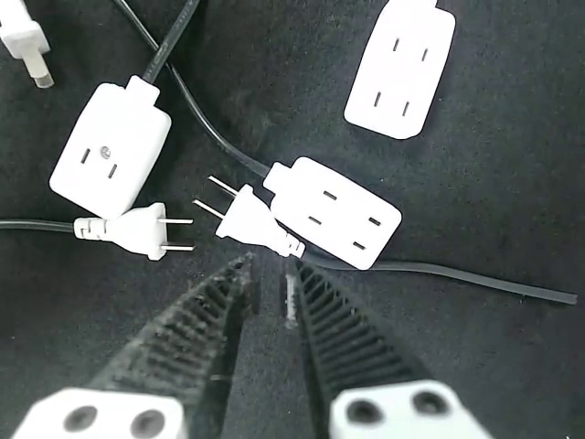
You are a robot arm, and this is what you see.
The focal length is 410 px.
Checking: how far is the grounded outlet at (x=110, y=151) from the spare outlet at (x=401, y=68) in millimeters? 118
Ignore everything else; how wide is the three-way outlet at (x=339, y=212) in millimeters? 30
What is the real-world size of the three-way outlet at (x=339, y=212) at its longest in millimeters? 56
